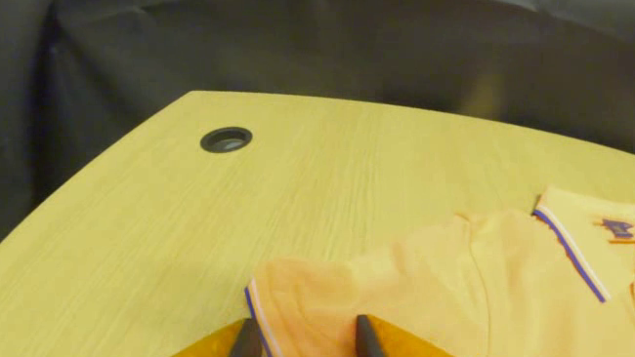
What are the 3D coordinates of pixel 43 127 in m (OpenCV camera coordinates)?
(-0.656, -0.145, 0.526)

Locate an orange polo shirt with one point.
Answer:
[510, 294]

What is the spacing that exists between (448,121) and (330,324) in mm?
309

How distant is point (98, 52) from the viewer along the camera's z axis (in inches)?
18.76

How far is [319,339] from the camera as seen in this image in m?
0.134

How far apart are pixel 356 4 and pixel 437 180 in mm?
299

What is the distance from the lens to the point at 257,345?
0.406 feet

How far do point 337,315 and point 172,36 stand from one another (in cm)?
53.0

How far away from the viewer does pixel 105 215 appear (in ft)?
0.672

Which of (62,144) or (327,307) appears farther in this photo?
(62,144)

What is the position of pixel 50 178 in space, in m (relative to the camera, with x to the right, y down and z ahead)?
(-0.665, -0.002, 0.569)

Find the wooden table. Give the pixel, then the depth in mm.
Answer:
[148, 233], 194 mm

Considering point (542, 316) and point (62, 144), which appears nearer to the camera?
point (542, 316)

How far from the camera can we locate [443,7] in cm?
33.5

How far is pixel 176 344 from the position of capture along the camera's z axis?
126mm

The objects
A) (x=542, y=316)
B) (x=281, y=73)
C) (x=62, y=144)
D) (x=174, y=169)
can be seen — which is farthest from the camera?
(x=62, y=144)

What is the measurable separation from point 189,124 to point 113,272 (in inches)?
8.95

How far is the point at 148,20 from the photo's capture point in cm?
42.8

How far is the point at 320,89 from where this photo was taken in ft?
1.494
